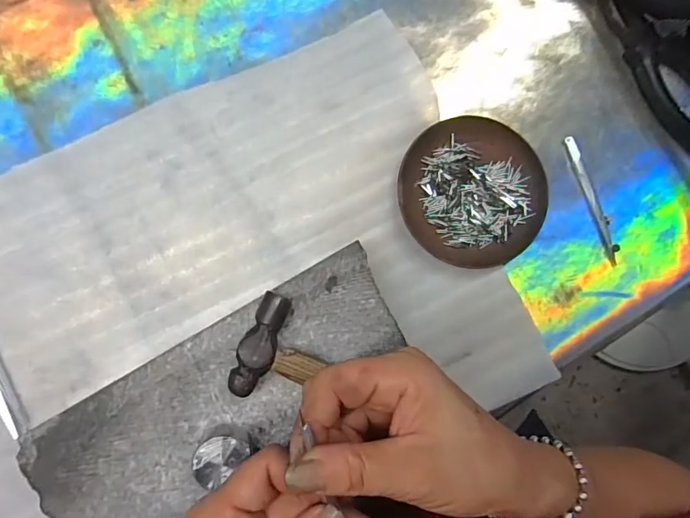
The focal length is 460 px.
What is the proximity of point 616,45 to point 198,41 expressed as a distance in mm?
351

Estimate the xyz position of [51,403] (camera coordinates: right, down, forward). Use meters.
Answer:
(-0.217, 0.106, 0.336)

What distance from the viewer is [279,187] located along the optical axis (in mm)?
350

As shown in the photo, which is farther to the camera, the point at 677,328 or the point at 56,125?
the point at 677,328

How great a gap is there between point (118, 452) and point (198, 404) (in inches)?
2.21

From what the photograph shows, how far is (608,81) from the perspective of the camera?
15.24 inches

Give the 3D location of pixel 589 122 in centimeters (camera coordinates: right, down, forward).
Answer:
(20.1, -11.3, 38.0)

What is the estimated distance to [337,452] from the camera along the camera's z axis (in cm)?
19.9

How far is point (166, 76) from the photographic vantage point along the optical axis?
35.2 centimetres

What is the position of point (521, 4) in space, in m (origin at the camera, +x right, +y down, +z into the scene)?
(0.145, -0.208, 0.375)

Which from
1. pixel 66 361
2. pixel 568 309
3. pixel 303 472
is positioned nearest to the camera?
pixel 303 472

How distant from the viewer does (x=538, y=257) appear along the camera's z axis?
372 mm

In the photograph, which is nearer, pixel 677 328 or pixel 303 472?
pixel 303 472

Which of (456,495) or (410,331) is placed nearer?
(456,495)

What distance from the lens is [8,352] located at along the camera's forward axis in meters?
0.335

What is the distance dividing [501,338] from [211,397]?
0.222 meters

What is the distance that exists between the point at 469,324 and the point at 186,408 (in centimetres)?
21.6

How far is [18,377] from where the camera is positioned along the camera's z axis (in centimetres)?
33.5

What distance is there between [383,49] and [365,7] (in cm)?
4.5

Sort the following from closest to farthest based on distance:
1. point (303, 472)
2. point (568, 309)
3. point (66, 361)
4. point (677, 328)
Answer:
1. point (303, 472)
2. point (66, 361)
3. point (568, 309)
4. point (677, 328)

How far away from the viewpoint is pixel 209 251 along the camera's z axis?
348mm

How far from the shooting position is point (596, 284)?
37.4 cm

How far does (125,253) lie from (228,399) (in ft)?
0.455
